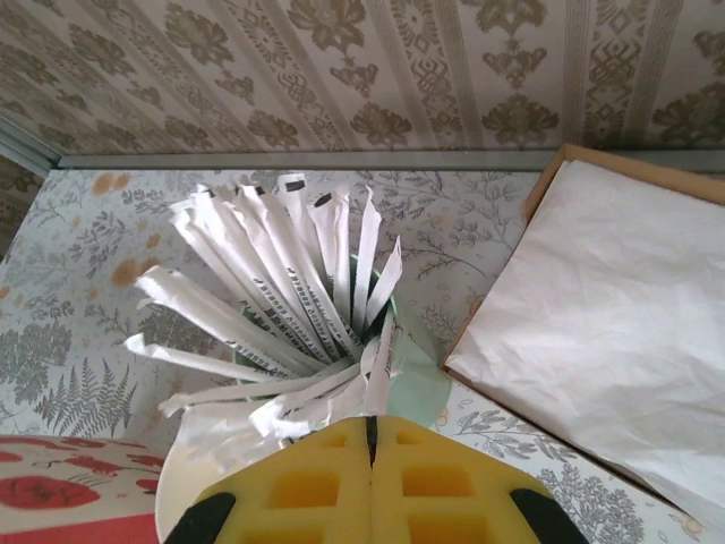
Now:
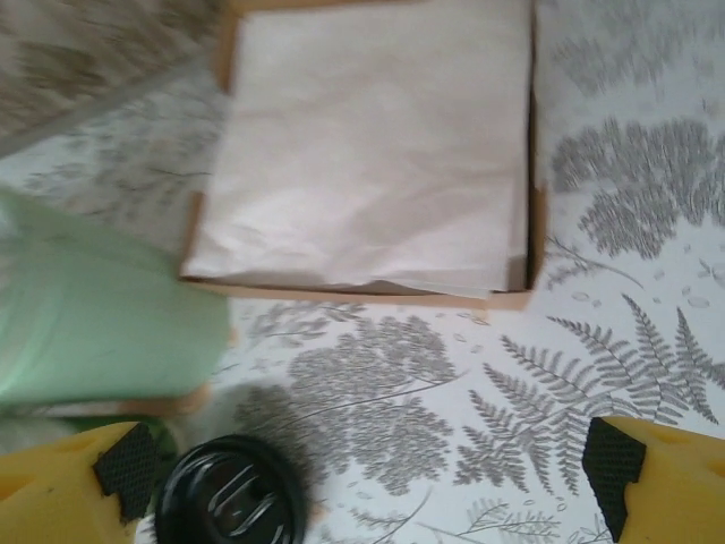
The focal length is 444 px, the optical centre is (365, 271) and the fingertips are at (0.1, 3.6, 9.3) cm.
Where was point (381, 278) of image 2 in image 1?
[633, 469]
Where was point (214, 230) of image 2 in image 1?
[481, 338]
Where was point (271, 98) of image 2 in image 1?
[571, 244]
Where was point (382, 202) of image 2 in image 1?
[648, 392]
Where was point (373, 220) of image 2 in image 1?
[634, 405]
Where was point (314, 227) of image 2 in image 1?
[572, 379]
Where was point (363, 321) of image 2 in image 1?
[570, 468]
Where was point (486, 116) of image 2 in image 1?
out of view
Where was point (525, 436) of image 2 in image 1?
out of view
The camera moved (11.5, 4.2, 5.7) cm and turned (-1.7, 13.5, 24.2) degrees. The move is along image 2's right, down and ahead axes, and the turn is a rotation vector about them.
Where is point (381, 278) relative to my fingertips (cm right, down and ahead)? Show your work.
In image 1: (633, 469)
Lens distortion: small
Without the rotation = (633, 469) rotated by (1.7, -13.5, -24.2) degrees = (552, 341)
Shift in x = 552 − 381 = 171 px
Pixels from centre = 552 − 365 = 187 px
Depth = (focal length × move right − pixels from centre × move ahead) ÷ shift = (444 × 11.5 − 187 × 5.7) ÷ 171 = (5106 − 1065.9) ÷ 171 = 4040.1 ÷ 171 = 23.6 cm
Right of the camera = (x − centre x) × depth ÷ focal length = (381 − 365) × 23.6 ÷ 444 = 0.9 cm
Down from the camera = (y − centre y) × depth ÷ focal length = (278 − 271) × 23.6 ÷ 444 = 0.4 cm
Offset = (right, down, depth) − fingertips = (0.9, 0.4, 23.6) − (0.1, 3.6, 9.3) = (0.8, -3.2, 14.3) cm
Between the fingers? no
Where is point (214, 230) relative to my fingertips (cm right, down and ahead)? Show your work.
In image 1: (481, 338)
Lens distortion: small
Without the rotation = (481, 338) rotated by (1.7, -13.5, -24.2) degrees = (390, 293)
Shift in x = 390 − 214 = 176 px
Pixels from centre = 390 − 365 = 25 px
Depth = (focal length × move right − pixels from centre × move ahead) ÷ shift = (444 × 11.5 − 25 × 5.7) ÷ 176 = (5106 − 142.5) ÷ 176 = 4963.5 ÷ 176 = 28.2 cm
Right of the camera = (x − centre x) × depth ÷ focal length = (214 − 365) × 28.2 ÷ 444 = -9.6 cm
Down from the camera = (y − centre y) × depth ÷ focal length = (230 − 271) × 28.2 ÷ 444 = -2.6 cm
Offset = (right, down, depth) − fingertips = (-9.6, -2.6, 28.2) − (0.1, 3.6, 9.3) = (-9.7, -6.2, 18.9) cm
Between the fingers? no
